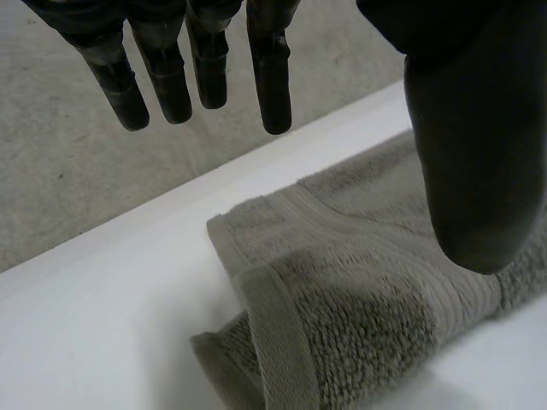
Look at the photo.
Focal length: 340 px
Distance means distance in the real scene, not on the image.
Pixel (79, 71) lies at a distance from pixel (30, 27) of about 7.9 centimetres.
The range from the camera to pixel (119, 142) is 57.4 centimetres.
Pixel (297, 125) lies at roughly 74.9 centimetres from the camera.
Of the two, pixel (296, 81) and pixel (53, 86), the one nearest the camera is pixel (53, 86).
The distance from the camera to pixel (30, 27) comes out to 48.9 centimetres.
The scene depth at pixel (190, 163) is 64.2 centimetres.
